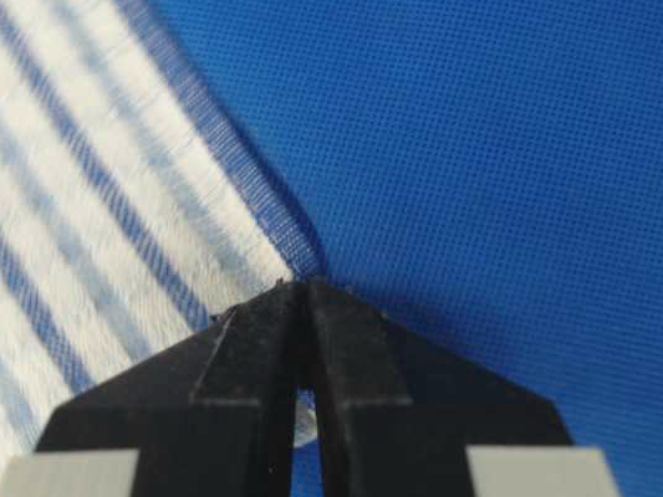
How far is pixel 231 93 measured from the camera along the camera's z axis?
0.165 metres

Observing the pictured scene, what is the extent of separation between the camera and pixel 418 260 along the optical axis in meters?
0.158

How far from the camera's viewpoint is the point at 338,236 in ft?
0.524

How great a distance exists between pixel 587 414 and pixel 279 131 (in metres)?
0.081

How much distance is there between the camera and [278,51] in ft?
0.537

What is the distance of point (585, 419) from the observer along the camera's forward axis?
15.3 cm

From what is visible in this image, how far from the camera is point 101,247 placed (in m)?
0.161

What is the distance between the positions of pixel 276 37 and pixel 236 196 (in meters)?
0.033

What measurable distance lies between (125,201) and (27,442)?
0.053 m

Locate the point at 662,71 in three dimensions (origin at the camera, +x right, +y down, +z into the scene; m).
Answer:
(0.064, -0.034, 0.161)

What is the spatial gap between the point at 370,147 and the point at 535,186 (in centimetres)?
3.3

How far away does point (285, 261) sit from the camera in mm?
159

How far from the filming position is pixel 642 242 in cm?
15.8

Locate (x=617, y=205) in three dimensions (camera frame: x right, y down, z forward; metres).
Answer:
(0.055, -0.008, 0.159)

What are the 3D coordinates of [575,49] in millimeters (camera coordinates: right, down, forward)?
(48, -39, 162)

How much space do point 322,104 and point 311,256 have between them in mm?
30

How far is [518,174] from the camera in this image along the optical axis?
160 millimetres

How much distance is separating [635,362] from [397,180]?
57mm
